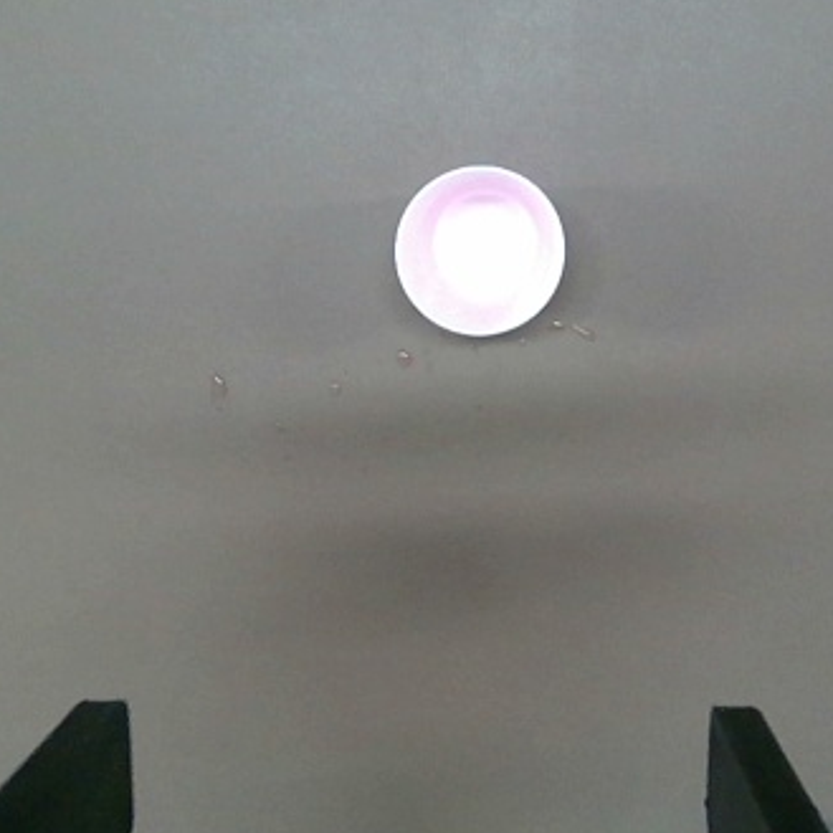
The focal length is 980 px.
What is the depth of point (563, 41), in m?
0.51
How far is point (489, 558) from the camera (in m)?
0.56
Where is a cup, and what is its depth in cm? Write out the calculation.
Location: (479, 251)
Endpoints: (419, 313), (541, 191)
Apparent size = √((541 - 419)² + (313 - 191)²) = 173 px
Real size ≈ 8.5 cm
Depth = focal length × real size / apparent size = 980 × 8.5 / 173 = 48.2 cm
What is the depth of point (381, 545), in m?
0.55
